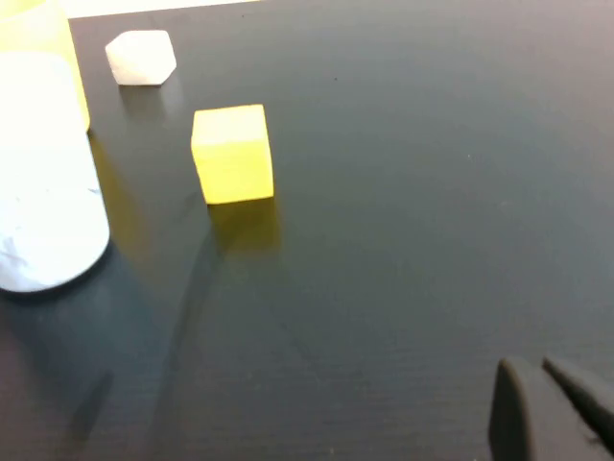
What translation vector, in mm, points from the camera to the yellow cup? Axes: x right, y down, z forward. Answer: [-123, -99, 271]
